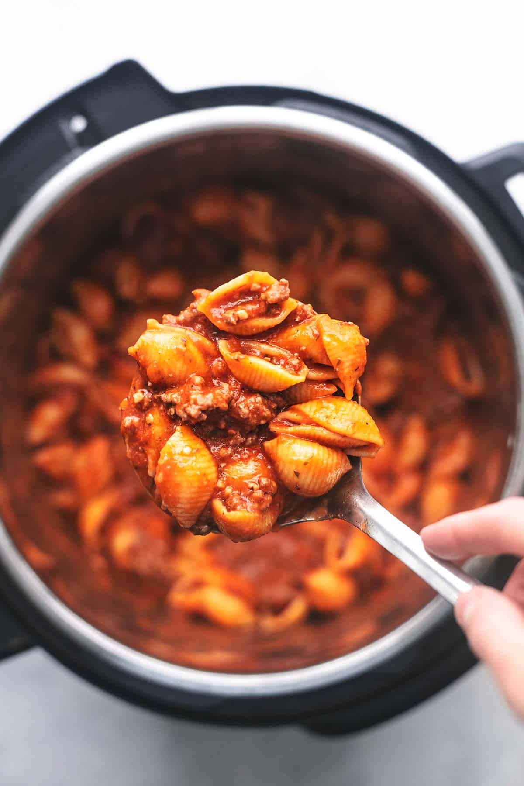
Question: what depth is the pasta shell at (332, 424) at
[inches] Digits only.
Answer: 14.2

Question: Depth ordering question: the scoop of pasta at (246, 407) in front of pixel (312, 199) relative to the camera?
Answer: Yes.

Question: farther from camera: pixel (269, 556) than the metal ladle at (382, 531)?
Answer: Yes.

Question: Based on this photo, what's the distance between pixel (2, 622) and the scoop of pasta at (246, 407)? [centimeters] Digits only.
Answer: 16.3

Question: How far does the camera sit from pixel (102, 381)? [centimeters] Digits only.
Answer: 52.6

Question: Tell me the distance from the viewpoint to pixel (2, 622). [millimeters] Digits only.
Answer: 452

